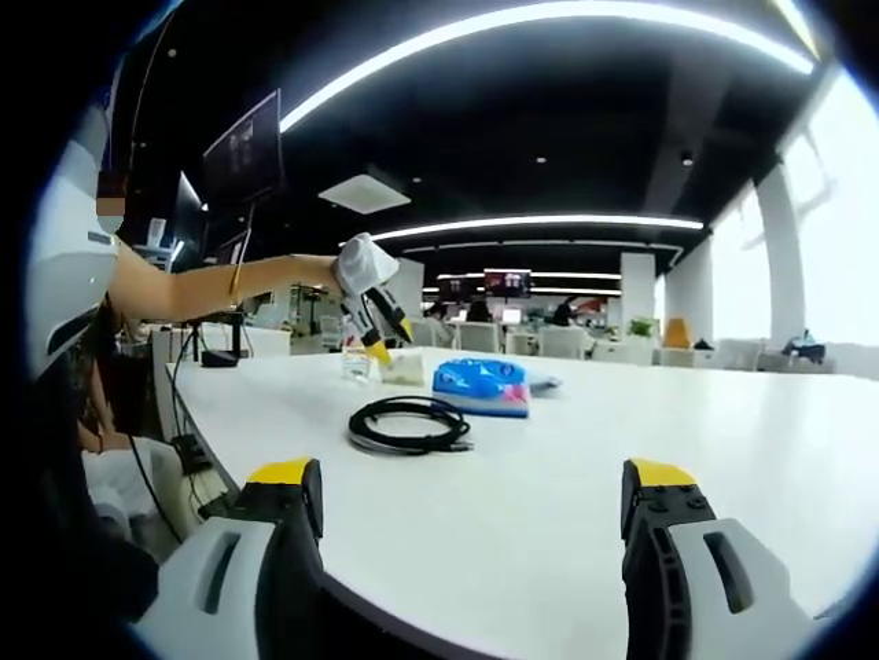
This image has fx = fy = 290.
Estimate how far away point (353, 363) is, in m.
0.558
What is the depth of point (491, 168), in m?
3.109
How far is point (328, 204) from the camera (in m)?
3.955
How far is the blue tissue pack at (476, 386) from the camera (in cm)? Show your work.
Actual size ≈ 13.3 cm
Endpoints: (432, 384), (527, 389)
Apparent size = √((527 − 432)² + (389 − 384)²) = 95 px
Depth = focal length × actual size ÷ apparent size = 290 × 13.3 ÷ 95 = 40.6 cm
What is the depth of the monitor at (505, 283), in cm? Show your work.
Actual size ≈ 69.3 cm
Endpoints: (485, 283), (529, 283)
Apparent size = 529 − 485 = 44 px
Depth = focal length × actual size ÷ apparent size = 290 × 69.3 ÷ 44 = 456.8 cm
